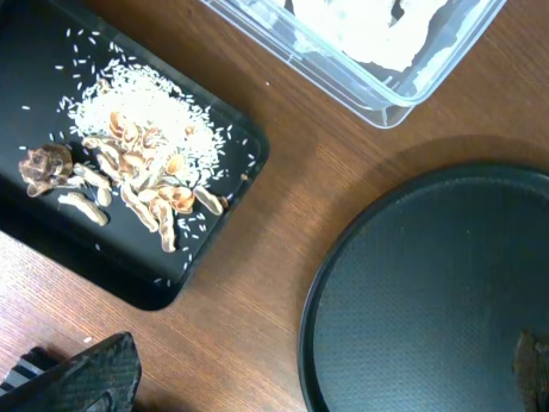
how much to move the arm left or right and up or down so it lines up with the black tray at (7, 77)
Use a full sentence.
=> Before approaching the black tray at (7, 77), the arm must first move 27.6 cm to the left and 3.4 cm up.
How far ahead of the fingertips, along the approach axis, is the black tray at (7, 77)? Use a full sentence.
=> The forward distance from the fingertips along the gripper's pointing direction to the black tray at (7, 77) is 27.5 cm.
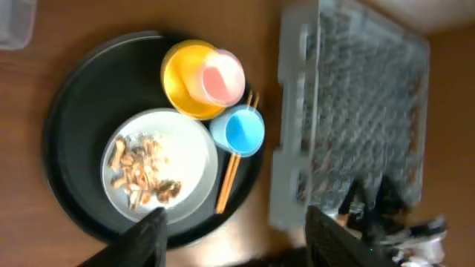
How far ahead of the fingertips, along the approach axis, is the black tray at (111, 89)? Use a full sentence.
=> The forward distance from the fingertips along the gripper's pointing direction to the black tray is 28.2 cm.
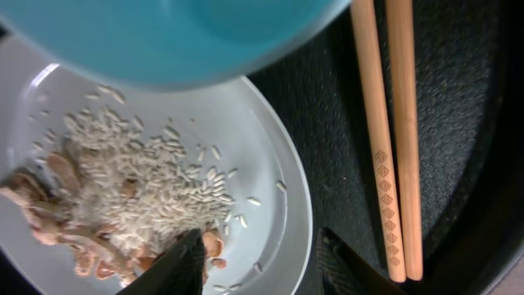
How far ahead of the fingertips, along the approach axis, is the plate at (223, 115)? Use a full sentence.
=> The forward distance from the fingertips along the gripper's pointing direction to the plate at (223, 115) is 5.0 cm.
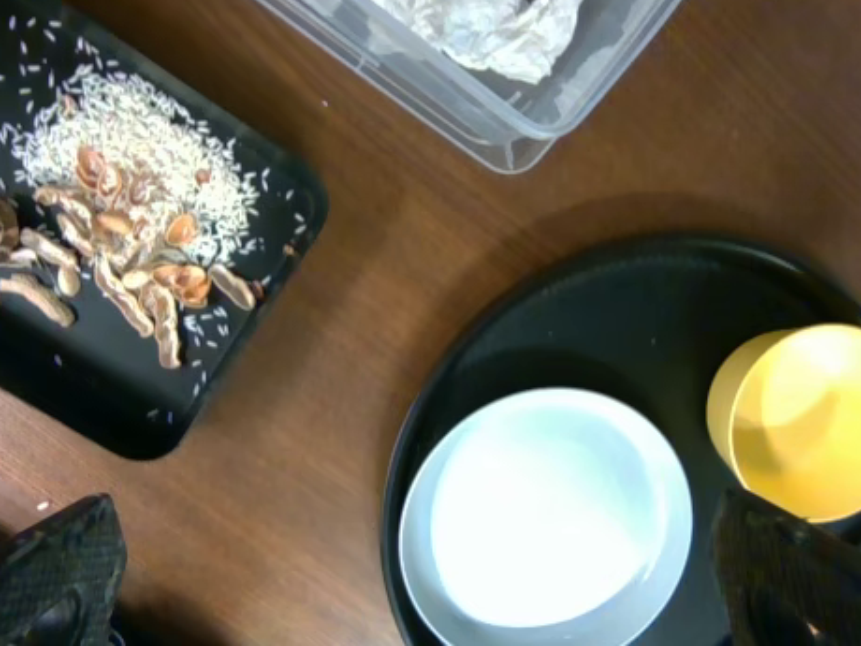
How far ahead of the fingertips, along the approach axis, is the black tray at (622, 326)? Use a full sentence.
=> The forward distance from the fingertips along the gripper's pointing direction to the black tray at (622, 326) is 27.1 cm.
